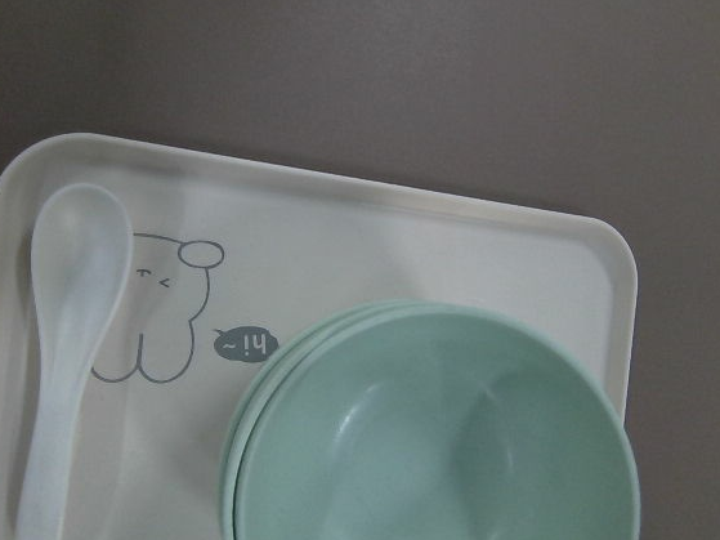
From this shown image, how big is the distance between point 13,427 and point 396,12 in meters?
0.249

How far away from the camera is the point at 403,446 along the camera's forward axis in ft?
0.907

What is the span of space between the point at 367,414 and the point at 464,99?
0.534ft

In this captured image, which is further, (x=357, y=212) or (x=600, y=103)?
(x=600, y=103)

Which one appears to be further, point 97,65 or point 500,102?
point 500,102

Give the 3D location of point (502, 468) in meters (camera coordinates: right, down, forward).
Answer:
(0.066, 0.092, 0.276)

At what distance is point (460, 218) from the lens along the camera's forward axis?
0.302 metres

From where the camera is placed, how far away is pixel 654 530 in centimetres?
34.7

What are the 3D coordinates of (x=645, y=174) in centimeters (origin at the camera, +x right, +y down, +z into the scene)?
(16.3, -5.4, 34.4)

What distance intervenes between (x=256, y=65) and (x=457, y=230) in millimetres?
124

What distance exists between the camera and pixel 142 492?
0.252m

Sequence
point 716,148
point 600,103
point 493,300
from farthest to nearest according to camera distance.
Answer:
point 716,148, point 600,103, point 493,300

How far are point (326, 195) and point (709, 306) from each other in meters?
0.246

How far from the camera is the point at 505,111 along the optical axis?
12.32 inches

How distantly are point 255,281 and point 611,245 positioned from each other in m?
0.193

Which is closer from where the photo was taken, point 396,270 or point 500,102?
point 396,270

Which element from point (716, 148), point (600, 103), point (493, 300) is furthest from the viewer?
point (716, 148)

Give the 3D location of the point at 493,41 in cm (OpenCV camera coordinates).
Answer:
(6.9, -11.7, 31.0)

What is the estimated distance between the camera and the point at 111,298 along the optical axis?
23.6cm

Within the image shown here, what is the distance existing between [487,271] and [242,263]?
125 millimetres

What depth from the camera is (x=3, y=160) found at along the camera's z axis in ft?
0.774

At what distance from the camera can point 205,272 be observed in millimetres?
260

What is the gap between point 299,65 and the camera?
0.276m
